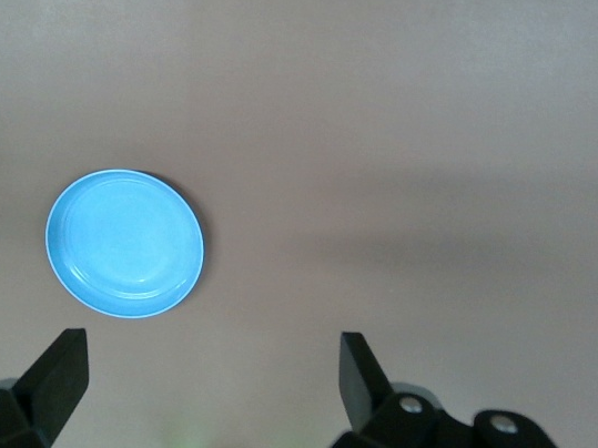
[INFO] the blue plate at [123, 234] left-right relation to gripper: left
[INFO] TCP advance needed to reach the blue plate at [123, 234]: 38.1 cm
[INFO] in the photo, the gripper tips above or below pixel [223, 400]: above
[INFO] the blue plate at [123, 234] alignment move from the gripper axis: 14.1 cm left, 4.9 cm down
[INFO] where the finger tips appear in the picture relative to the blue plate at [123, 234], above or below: below
